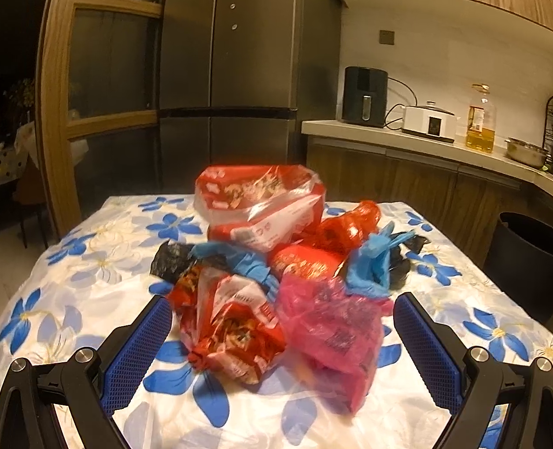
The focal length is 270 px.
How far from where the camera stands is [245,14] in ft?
2.70

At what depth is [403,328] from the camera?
0.316 ft

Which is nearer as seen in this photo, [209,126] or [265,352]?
[265,352]

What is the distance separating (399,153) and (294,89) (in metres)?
0.46

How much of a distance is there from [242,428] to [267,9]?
1.14 m

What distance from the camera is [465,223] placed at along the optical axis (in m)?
0.89

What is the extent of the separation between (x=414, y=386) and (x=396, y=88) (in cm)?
149.9

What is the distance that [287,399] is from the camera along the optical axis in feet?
0.61

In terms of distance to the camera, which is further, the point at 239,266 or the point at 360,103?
the point at 360,103

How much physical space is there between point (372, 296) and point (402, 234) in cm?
13.2

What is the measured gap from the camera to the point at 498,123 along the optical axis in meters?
1.06

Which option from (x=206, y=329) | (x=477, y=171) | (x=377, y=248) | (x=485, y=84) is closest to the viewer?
(x=206, y=329)

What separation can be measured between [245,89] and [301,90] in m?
0.22

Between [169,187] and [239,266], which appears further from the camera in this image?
[169,187]

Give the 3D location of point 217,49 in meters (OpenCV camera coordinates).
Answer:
(-0.244, -0.715, 0.930)

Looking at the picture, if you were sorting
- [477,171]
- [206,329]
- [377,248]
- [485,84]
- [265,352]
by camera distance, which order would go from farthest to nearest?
[485,84], [477,171], [377,248], [265,352], [206,329]

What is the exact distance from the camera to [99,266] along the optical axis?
313 millimetres

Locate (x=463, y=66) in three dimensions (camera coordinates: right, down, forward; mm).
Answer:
(1030, -874, 1048)

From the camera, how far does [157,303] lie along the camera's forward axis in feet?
0.32

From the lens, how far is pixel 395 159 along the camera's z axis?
944 millimetres

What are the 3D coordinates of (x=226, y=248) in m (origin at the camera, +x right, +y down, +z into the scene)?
(-0.051, 0.024, 0.273)

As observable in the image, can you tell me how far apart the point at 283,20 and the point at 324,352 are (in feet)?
3.37

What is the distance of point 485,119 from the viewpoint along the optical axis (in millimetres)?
957
